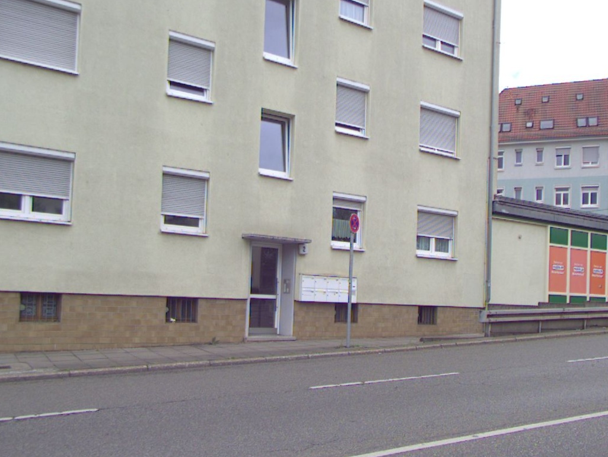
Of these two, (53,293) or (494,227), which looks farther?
(494,227)

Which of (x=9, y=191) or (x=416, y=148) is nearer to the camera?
(x=9, y=191)

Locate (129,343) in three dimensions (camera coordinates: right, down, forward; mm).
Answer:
(-3668, 2319, 12049)

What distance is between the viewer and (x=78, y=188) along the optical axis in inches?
465

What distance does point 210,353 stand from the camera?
10908 millimetres

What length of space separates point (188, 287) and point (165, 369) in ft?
11.2

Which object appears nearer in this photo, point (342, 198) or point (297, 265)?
point (297, 265)

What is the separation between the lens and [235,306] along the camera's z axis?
1361 centimetres

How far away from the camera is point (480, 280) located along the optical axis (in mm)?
18173

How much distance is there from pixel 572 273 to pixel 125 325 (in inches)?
619

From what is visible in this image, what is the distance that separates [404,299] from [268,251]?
13.3 ft

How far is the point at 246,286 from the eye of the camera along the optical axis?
14111 mm

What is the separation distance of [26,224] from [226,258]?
430 cm

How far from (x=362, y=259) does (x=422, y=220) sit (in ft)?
8.62

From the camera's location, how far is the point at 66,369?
9.39 meters

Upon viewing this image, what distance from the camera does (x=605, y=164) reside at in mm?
51677

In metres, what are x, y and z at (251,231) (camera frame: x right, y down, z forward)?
(-1.20, 0.08, 13.45)

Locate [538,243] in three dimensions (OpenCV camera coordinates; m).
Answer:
(7.89, 0.49, 19.85)

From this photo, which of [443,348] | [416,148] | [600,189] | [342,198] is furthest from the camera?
[600,189]

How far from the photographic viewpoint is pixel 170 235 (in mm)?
12821

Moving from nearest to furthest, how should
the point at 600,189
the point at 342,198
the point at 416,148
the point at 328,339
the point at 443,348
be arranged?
the point at 443,348 < the point at 328,339 < the point at 342,198 < the point at 416,148 < the point at 600,189

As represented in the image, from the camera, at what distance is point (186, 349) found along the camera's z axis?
1167cm

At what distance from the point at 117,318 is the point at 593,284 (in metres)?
17.1
